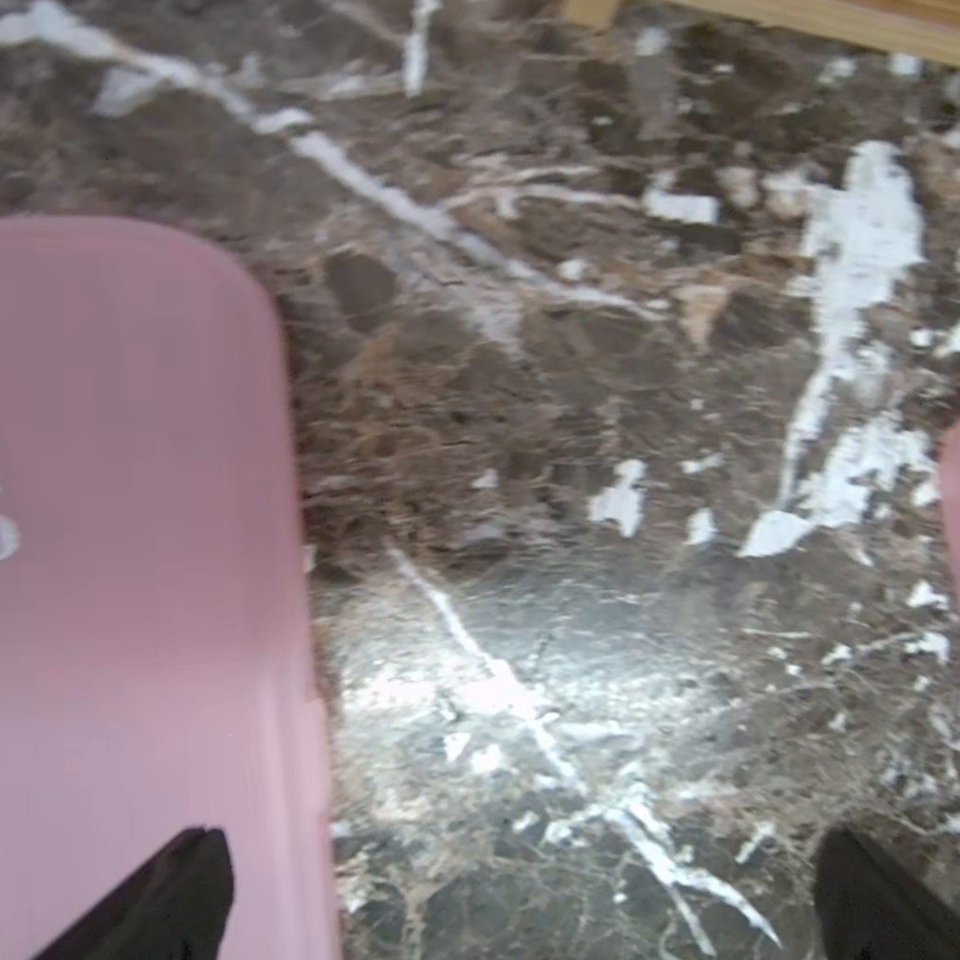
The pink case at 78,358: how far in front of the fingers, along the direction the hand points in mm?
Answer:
around 59 millimetres
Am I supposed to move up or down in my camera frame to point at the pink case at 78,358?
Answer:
up
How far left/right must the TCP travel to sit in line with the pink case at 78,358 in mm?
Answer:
86 millimetres to the left
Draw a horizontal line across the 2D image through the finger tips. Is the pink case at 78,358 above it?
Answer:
yes
